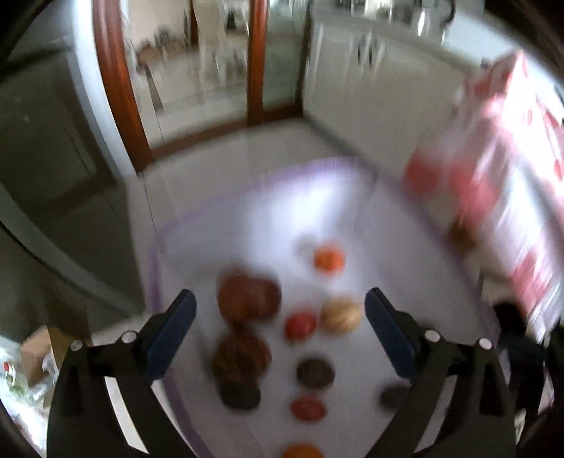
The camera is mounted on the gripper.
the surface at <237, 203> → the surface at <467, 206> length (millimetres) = 191
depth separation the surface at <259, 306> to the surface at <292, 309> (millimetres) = 50
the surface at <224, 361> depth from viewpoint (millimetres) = 157
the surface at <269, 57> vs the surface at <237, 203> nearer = surface at <237, 203>
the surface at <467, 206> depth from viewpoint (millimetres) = 122
